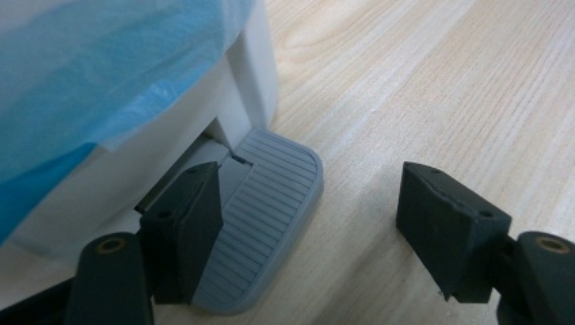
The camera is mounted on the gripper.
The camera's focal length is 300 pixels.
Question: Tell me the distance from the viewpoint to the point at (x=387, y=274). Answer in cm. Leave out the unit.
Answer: 10.1

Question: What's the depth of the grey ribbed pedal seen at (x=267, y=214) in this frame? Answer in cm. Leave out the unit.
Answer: 11.2

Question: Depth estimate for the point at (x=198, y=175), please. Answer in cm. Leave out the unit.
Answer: 8.5

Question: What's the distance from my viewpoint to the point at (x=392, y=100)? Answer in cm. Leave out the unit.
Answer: 14.0

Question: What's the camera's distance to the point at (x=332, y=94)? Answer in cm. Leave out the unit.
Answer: 14.8

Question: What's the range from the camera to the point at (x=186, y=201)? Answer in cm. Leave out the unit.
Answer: 7.1

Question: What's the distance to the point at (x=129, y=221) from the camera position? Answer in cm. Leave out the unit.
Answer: 8.1

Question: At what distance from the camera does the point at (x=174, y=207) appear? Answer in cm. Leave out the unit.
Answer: 6.9

